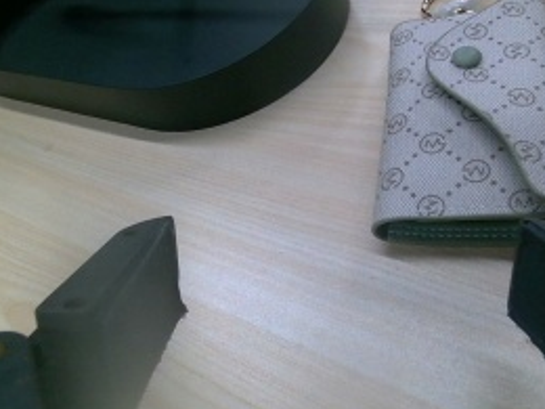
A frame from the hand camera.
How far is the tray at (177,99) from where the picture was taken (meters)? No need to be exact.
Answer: Somewhere near 0.21 meters.
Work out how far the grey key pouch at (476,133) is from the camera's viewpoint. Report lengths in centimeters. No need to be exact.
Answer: The camera is 15 centimeters from the grey key pouch at (476,133).
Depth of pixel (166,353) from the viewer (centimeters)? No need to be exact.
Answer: Looks like 17 centimeters.
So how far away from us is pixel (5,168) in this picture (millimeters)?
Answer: I'd say 268 millimeters.
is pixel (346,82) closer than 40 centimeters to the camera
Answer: Yes
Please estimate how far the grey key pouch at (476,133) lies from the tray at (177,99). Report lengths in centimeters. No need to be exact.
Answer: The distance is about 13 centimeters.
